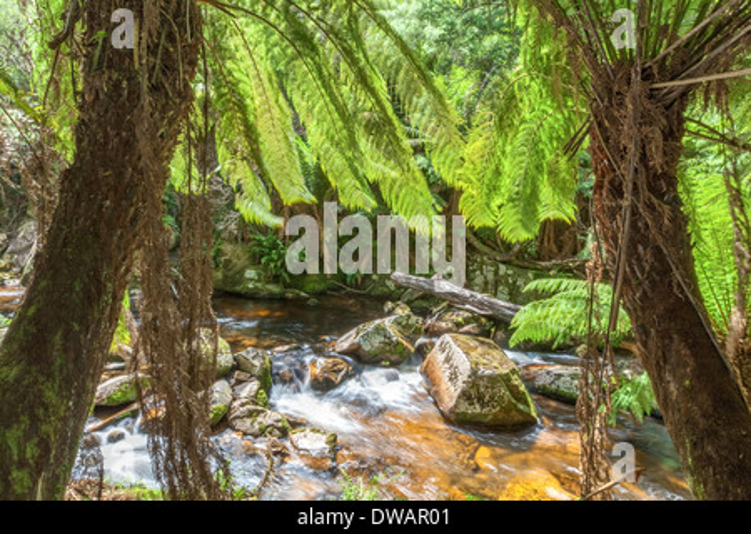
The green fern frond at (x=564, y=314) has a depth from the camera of 437 cm.
